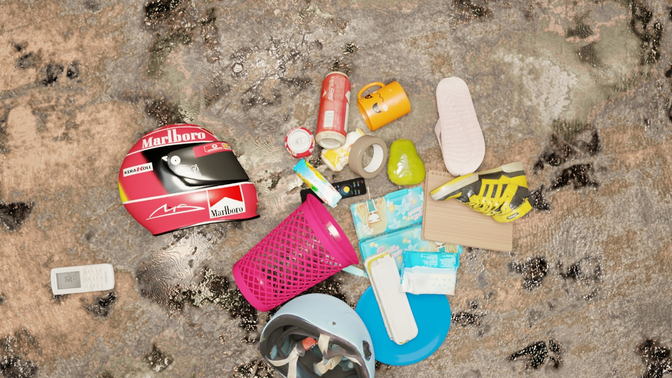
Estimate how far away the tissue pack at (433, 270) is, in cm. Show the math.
Endpoints: (401, 272), (456, 272)
True size ≈ 12.1 cm
Size in pixels = 456 − 401 = 55 px
Focal length ≈ 480 px
Distance from the camera = focal length × true size / size in pixels = 480 × 12.1 / 55 = 105.6 cm
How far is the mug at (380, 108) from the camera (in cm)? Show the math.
Endpoints: (360, 113), (404, 90)
True size ≈ 11.1 cm
Size in pixels = √((404 − 360)² + (113 − 90)²) = 50 px
Distance from the camera = focal length × true size / size in pixels = 480 × 11.1 / 50 = 106.6 cm
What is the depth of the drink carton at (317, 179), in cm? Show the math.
Endpoints: (296, 163), (337, 202)
True size ≈ 12.7 cm
Size in pixels = √((337 − 296)² + (202 − 163)²) = 57 px
Distance from the camera = focal length × true size / size in pixels = 480 × 12.7 / 57 = 106.9 cm
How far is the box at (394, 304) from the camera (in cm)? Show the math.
Endpoints: (376, 254), (406, 342)
True size ≈ 20.6 cm
Size in pixels = √((406 − 376)² + (342 − 254)²) = 93 px
Distance from the camera = focal length × true size / size in pixels = 480 × 20.6 / 93 = 106.3 cm
